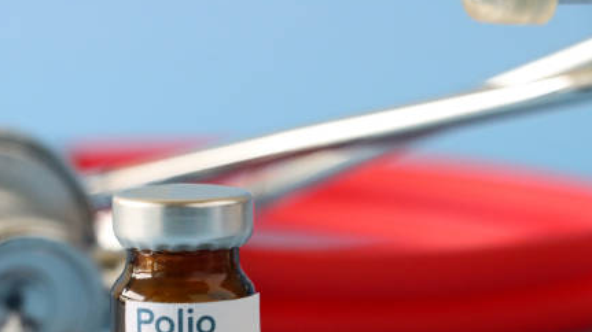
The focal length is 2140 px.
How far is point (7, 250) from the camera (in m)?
0.36
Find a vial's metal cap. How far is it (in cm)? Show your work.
Pixel: (183, 217)
Endpoints: (113, 218), (252, 216)
Size in pixels = √((252 - 113)² + (218 - 216)²) = 139 px
Actual size ≈ 2.0 cm
Depth = focal length × actual size / size in pixels = 2140 × 2.0 / 139 = 30.8 cm
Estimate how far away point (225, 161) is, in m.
0.37
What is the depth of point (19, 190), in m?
0.39
